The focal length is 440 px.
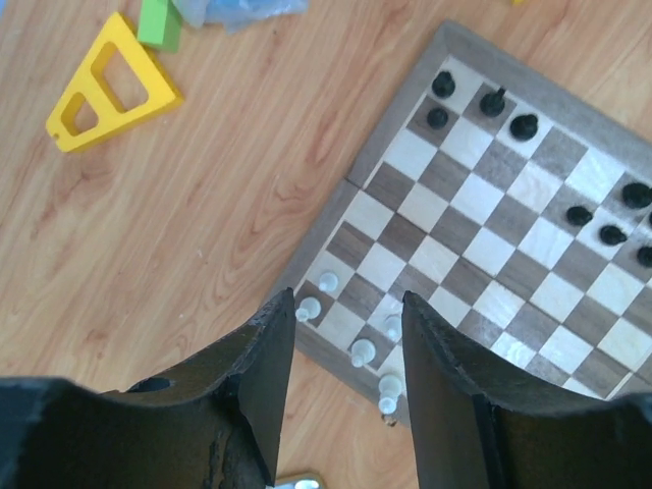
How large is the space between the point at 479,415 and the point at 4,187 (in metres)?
0.538

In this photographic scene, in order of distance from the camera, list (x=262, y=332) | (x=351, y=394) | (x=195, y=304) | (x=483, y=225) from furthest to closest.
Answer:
(x=195, y=304)
(x=351, y=394)
(x=483, y=225)
(x=262, y=332)

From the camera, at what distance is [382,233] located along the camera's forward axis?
0.352 m

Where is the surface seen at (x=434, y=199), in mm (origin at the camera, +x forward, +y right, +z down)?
(341, 85, -35)

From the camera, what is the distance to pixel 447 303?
0.345m

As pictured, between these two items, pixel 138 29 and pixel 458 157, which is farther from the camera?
pixel 138 29

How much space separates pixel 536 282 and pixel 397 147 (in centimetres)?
15.0

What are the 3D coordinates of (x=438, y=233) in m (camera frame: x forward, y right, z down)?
(0.342, 0.089, -0.008)

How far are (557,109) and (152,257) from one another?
0.374 metres

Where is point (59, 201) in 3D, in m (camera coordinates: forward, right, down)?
(0.450, -0.263, -0.043)

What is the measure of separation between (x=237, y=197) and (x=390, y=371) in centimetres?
20.4

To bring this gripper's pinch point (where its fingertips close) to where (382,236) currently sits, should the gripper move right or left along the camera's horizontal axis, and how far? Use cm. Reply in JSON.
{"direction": "right", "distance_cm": 3.8}

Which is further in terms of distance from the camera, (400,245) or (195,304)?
(195,304)

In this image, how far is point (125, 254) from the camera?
0.438 meters

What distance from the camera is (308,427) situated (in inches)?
16.12

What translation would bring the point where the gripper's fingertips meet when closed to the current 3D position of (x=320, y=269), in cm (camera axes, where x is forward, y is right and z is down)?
(21.8, -1.2, 0.2)

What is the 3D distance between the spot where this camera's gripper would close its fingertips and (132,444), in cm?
10.8

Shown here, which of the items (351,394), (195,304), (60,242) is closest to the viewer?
(351,394)

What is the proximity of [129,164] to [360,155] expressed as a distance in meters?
0.226

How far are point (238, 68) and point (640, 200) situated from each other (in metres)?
0.338

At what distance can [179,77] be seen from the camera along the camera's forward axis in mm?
409

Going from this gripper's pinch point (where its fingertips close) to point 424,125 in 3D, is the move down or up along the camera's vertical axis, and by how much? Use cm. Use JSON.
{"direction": "up", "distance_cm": 11.1}

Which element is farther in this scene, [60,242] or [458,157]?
[60,242]

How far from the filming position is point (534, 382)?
0.076 metres

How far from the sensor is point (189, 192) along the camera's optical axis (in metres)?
0.417

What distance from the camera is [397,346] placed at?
0.358 metres

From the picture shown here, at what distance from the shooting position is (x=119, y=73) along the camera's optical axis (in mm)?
422
